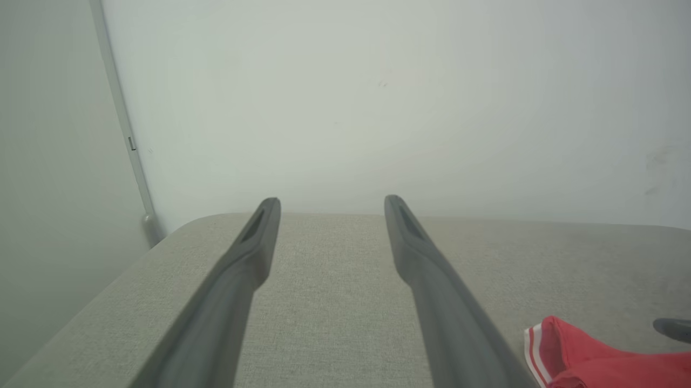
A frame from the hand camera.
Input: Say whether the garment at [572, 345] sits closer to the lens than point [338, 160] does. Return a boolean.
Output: true
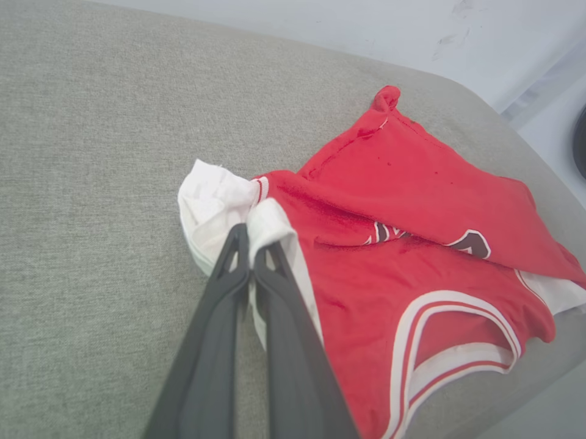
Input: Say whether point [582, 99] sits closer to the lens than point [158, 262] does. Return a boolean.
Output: false
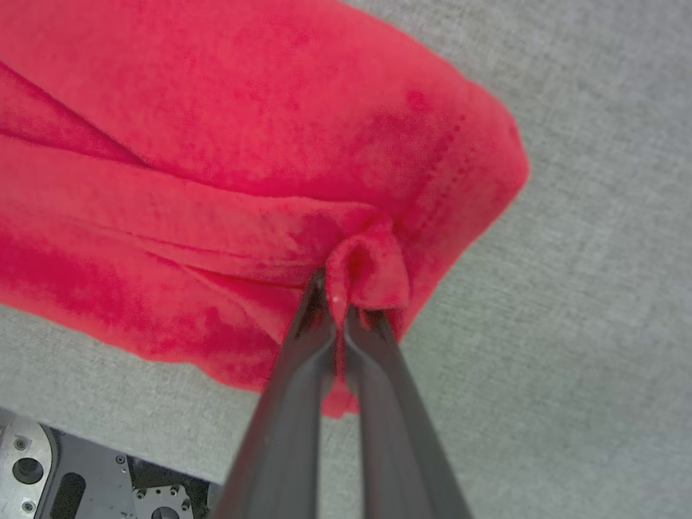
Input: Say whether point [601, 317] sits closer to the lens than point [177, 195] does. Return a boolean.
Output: false
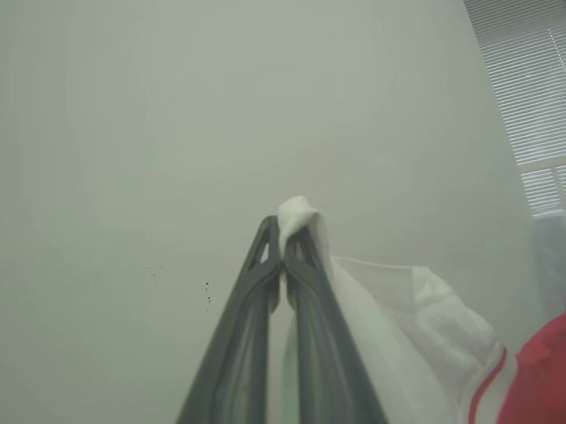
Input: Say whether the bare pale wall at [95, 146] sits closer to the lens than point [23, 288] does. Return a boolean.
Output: false
